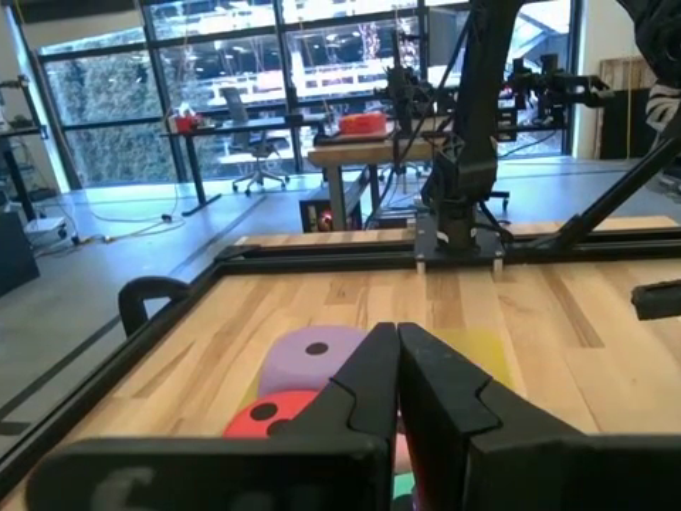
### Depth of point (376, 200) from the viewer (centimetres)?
291.0 cm

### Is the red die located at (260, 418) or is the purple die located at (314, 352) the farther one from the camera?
The purple die

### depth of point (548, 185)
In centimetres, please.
362.5 cm

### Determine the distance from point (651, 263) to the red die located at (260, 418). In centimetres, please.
56.6 cm

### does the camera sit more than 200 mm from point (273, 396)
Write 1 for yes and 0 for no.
1

